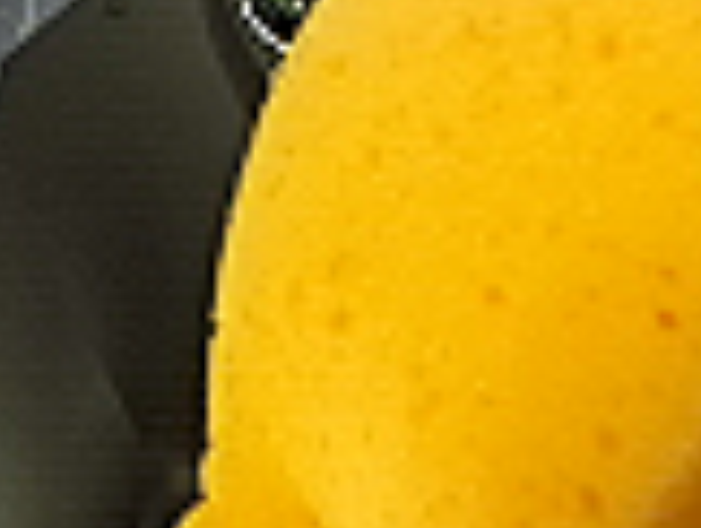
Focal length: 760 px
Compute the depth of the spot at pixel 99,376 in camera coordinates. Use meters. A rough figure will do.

0.37 meters.

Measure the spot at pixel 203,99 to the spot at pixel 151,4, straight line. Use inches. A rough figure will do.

2 inches.

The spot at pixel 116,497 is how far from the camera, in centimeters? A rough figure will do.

38 centimeters.

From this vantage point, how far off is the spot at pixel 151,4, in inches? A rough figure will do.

12 inches.

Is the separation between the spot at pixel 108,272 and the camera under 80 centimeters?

Yes.

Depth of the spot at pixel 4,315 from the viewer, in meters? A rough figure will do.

0.40 meters.

